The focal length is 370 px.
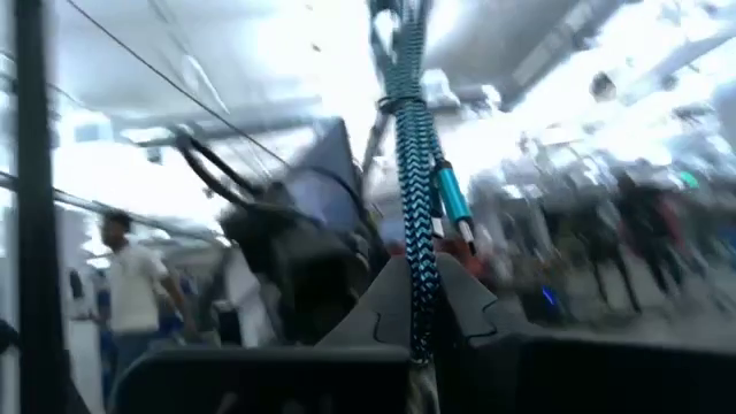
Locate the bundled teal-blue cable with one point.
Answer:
(416, 248)

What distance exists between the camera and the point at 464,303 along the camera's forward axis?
74 millimetres

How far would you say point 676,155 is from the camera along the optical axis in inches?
165.48

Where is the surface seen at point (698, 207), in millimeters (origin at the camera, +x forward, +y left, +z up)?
(4083, -3634, 9)

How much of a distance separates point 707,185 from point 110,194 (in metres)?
6.318

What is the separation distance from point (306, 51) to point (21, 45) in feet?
9.355

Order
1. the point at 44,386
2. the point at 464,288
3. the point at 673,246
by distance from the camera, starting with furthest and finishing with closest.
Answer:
the point at 673,246, the point at 44,386, the point at 464,288

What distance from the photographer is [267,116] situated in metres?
3.505

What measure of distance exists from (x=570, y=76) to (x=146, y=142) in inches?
179.66

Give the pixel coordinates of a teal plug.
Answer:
[455, 209]

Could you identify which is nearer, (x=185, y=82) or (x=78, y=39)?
(x=78, y=39)

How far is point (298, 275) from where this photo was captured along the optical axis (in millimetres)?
267

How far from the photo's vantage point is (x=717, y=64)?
3904mm

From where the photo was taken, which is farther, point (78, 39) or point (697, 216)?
point (697, 216)

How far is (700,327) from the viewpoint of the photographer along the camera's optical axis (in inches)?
138.57

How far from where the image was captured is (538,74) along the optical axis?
4.116 metres

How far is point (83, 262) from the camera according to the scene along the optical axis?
365.9 cm

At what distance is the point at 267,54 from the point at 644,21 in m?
3.610

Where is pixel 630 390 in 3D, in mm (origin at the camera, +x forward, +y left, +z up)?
(33, -23, -17)
